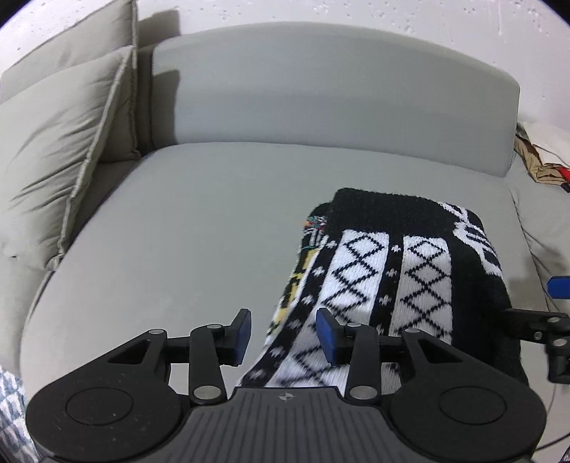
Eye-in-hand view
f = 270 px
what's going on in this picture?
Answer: a folded dark and white patterned knit garment sits on a pale grey sofa with cushions on the left, and the black gripper is in the foreground.
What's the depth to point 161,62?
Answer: 50.7 centimeters
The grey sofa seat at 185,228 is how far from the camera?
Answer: 39.2 centimeters
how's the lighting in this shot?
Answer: bright, with some strong light on the wall
